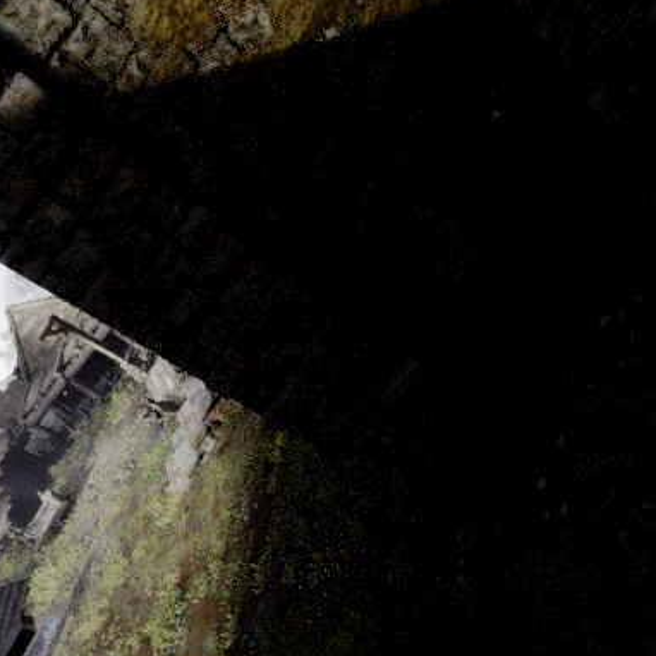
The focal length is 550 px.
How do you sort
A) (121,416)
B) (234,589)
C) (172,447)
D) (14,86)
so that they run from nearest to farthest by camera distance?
(14,86), (234,589), (172,447), (121,416)

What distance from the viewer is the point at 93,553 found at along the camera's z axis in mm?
17100

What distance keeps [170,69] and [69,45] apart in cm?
81

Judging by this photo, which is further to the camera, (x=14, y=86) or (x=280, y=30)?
(x=280, y=30)

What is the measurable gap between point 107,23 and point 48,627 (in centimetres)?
1802

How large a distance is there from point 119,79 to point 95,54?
260 millimetres

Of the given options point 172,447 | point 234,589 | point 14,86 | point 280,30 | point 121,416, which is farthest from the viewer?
point 121,416

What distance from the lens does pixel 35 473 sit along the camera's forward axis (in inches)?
1180

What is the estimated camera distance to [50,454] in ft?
106

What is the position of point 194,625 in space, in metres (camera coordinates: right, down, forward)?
(-2.73, 6.08, 11.27)

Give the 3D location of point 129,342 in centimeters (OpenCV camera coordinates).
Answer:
(-975, 73, 2665)

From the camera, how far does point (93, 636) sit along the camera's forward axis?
44.6 feet

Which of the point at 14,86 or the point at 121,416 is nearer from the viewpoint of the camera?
the point at 14,86

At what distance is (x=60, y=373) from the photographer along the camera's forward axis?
2759 centimetres

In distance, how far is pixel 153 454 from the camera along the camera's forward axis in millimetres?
17229

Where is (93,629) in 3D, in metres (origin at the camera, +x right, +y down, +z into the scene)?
(-5.85, 7.50, 13.65)

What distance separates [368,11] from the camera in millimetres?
5158

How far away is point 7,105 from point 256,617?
8.54 meters

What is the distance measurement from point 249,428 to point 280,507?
2.81 meters

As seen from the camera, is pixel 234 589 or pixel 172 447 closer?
pixel 234 589

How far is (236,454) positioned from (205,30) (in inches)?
397

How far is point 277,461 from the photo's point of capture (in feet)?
35.8

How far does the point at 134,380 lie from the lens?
26.5m
